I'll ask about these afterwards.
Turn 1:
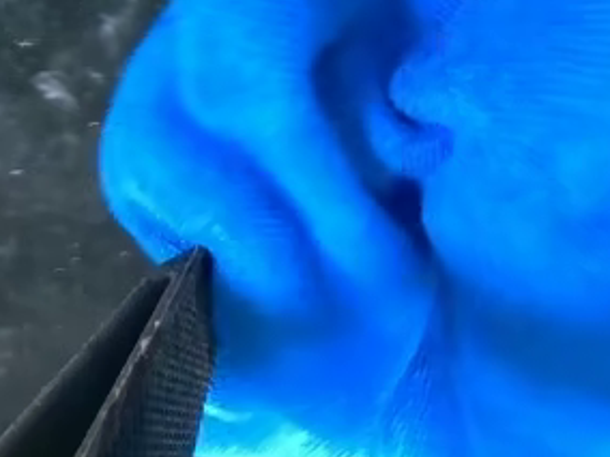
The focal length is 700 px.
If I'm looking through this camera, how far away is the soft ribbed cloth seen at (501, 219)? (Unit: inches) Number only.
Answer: 3.8
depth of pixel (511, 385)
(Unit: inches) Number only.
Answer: 4.1
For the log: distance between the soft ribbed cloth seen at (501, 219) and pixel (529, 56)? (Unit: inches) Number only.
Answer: 0.9
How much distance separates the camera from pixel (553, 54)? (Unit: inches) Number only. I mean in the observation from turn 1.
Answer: 3.4
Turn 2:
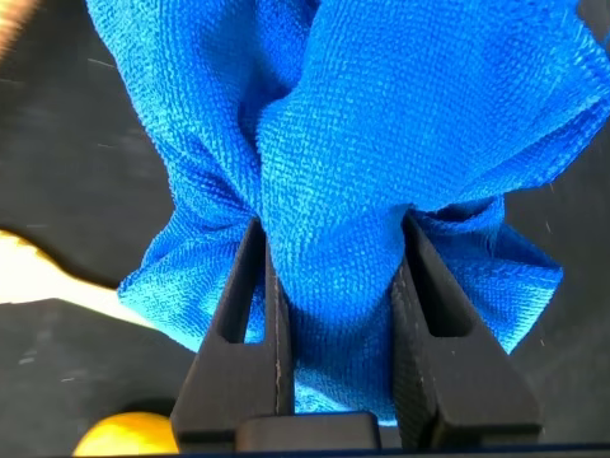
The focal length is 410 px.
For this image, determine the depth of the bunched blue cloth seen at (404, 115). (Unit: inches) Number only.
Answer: 3.0
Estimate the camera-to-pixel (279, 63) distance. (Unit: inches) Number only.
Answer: 3.6
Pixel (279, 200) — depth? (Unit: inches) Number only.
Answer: 3.3
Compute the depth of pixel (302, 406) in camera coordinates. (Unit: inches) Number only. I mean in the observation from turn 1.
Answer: 4.5
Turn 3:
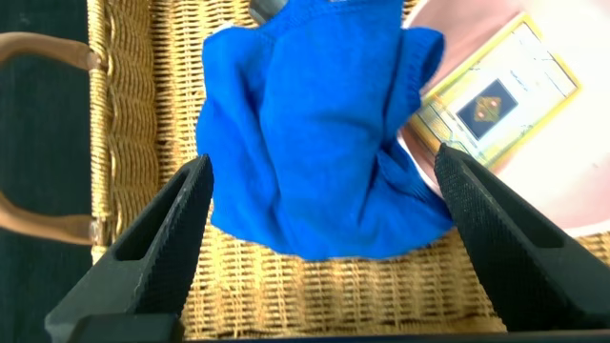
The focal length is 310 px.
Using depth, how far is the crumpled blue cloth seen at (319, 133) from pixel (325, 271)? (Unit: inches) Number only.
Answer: 4.8
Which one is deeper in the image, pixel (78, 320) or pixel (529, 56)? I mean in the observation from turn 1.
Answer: pixel (78, 320)
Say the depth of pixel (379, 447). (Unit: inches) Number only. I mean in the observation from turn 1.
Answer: 4.6
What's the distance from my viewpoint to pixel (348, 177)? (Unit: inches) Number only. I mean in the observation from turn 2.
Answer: 3.1
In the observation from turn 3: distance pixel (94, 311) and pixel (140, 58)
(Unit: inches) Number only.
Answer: 8.3
